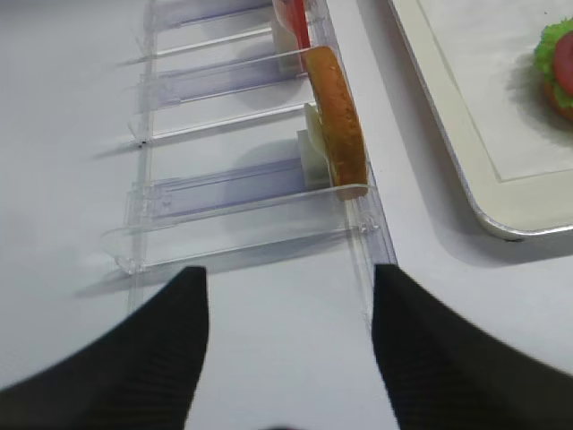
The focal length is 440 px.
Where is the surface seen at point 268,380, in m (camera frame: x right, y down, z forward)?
(-0.012, 0.111, 0.264)

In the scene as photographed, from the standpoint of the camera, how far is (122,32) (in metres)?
0.464

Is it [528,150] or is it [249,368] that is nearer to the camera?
[249,368]

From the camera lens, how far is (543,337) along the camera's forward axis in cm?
25.3

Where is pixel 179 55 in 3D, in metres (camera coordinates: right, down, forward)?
(-0.106, -0.136, 0.431)

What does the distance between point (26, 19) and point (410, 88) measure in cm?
44.0

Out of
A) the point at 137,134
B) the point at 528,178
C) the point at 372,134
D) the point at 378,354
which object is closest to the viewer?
the point at 378,354

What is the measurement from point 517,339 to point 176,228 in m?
0.235

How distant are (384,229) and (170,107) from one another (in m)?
0.220

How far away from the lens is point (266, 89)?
0.390 m

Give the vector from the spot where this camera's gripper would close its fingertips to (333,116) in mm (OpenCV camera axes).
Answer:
(24, -71, 121)

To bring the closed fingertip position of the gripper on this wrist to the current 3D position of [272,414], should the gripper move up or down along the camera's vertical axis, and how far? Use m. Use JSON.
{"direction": "down", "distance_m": 0.098}

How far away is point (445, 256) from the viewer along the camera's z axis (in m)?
0.286

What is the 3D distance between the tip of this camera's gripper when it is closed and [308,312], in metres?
0.167

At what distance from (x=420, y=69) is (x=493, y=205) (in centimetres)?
12.4

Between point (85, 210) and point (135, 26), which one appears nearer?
point (85, 210)

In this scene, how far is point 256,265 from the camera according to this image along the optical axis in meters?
0.303

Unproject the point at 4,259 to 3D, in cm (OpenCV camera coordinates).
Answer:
(-21.7, 5.0, 33.8)

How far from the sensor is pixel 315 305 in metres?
0.283

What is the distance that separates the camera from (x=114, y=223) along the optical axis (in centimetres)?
33.9

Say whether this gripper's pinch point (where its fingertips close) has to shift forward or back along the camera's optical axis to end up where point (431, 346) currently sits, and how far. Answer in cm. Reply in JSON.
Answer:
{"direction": "back", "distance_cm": 4.3}

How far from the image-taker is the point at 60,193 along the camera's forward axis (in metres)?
0.363

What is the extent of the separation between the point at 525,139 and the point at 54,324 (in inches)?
14.02

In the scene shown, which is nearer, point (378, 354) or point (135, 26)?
point (378, 354)

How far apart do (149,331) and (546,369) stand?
0.068 m

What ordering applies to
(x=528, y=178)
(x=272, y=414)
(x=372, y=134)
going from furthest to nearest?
1. (x=372, y=134)
2. (x=528, y=178)
3. (x=272, y=414)

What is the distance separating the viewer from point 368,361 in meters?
0.261
